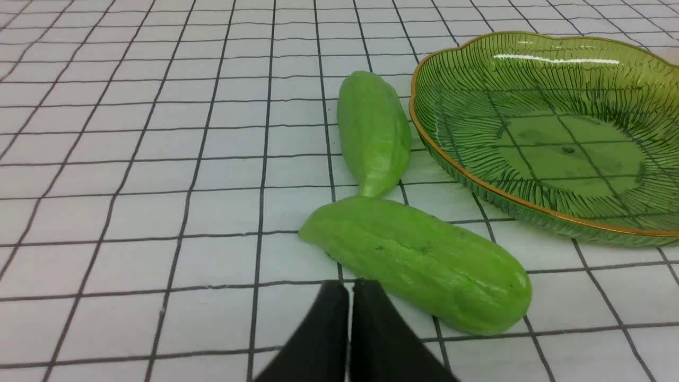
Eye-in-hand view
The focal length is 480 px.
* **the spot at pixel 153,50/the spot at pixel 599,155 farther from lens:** The spot at pixel 153,50.
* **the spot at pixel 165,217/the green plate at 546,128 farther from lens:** The green plate at 546,128.
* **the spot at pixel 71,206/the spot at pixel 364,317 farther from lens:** The spot at pixel 71,206.
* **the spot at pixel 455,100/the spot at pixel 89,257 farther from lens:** The spot at pixel 455,100.
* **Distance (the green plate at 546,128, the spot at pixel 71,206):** 0.359 metres.
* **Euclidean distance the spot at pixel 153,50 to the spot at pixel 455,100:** 0.296 metres.
